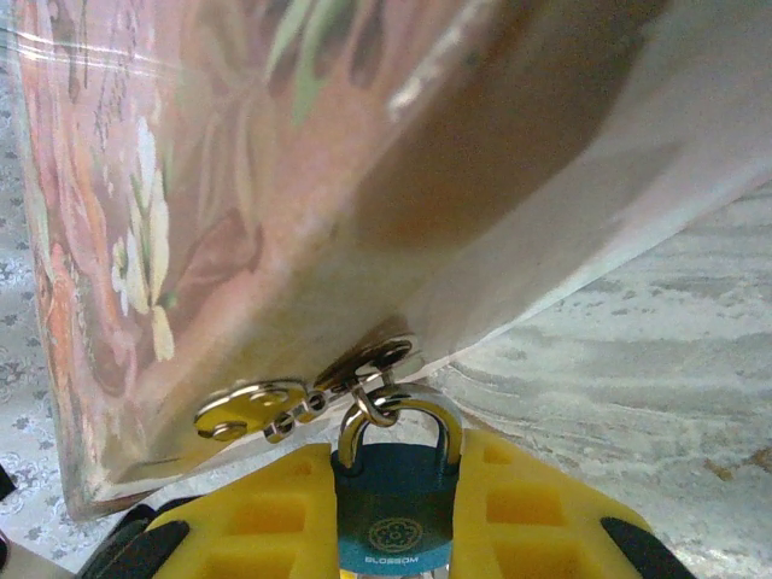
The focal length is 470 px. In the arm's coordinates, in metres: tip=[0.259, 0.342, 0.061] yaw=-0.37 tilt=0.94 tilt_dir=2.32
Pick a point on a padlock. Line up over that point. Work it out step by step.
Padlock: pixel (395, 489)
Spot straight below the gripper: (523, 417)
Gap right in the image ≈ 0.011 m (as if seen from straight overhead; perspective puts the point's pixel left of the landing spot)
Gap up in the image ≈ 0.003 m
Image right, in the arm's axes = (cos(yaw), sin(yaw)) = (cos(-0.37), sin(-0.37)) = (0.932, -0.362)
Image up, in the arm's axes = (-sin(yaw), cos(yaw)) = (0.362, 0.932)
Move = gap right · image right + gap up · image up = 0.011 · (0.932, -0.362) + 0.003 · (0.362, 0.932) = (0.011, -0.001) m
Target = tip + move = (0.259, 0.342) + (0.011, -0.001) = (0.270, 0.341) m
Distance to move = √(0.011² + (-0.001)²) = 0.011 m
Lined up before the move (within 0.02 m)? 0.011 < 0.02, so yes
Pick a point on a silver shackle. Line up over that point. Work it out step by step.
Silver shackle: pixel (392, 398)
Spot straight below the gripper: (523, 417)
Gap right in the image ≈ 0.010 m (as if seen from straight overhead; perspective puts the point's pixel left of the landing spot)
Gap up in the image ≈ 0.018 m
Image right, in the arm's axes = (cos(yaw), sin(yaw)) = (cos(-0.37), sin(-0.37)) = (0.932, -0.362)
Image up, in the arm's axes = (-sin(yaw), cos(yaw)) = (0.362, 0.932)
Move = gap right · image right + gap up · image up = 0.010 · (0.932, -0.362) + 0.018 · (0.362, 0.932) = (0.016, 0.013) m
Target = tip + move = (0.259, 0.342) + (0.016, 0.013) = (0.275, 0.355) m
Distance to move = √(0.016² + 0.013²) = 0.021 m
Lined up before the move (within 0.02 m)? 0.021 ≥ 0.02, so no
